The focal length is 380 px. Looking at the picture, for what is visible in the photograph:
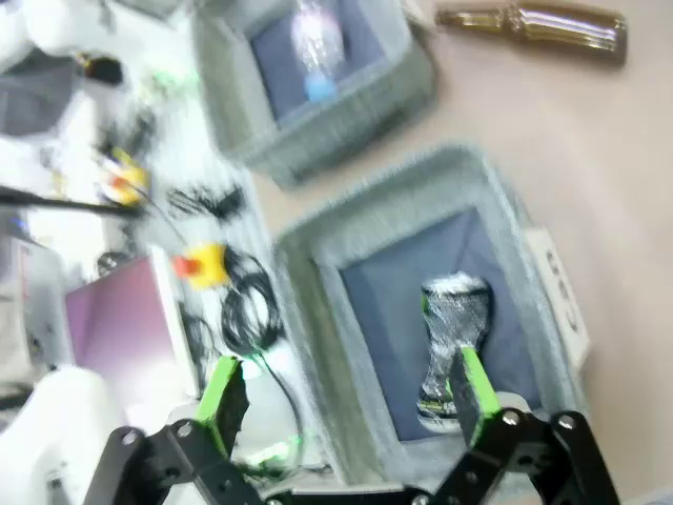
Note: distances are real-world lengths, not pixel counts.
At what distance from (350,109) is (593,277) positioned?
0.865 feet

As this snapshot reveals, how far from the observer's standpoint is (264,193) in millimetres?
483

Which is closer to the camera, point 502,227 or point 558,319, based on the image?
point 558,319

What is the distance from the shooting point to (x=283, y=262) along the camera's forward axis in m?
0.370

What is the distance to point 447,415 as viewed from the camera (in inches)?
11.98

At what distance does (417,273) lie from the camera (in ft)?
1.209

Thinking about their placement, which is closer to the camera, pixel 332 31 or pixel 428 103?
pixel 428 103

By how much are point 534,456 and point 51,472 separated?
0.489 m

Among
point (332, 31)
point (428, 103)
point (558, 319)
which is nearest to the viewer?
point (558, 319)

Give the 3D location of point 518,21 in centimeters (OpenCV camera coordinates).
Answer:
(16.4, -21.5, 26.9)

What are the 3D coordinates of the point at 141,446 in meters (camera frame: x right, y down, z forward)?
(-0.052, 0.049, 0.083)

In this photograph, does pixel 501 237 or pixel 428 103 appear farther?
pixel 428 103

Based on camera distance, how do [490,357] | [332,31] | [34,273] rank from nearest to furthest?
1. [490,357]
2. [332,31]
3. [34,273]

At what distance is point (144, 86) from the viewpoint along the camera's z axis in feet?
2.540

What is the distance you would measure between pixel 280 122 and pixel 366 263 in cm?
21.4

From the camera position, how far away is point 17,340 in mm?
748

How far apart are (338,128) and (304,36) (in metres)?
0.174

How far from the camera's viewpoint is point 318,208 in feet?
1.087

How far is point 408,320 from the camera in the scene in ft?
1.231

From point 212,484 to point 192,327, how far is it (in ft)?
2.468

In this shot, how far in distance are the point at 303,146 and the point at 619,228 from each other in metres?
0.303

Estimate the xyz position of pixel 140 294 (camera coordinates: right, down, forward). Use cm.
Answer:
(-43.2, 7.3, 76.2)

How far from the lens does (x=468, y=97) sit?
1.131 feet
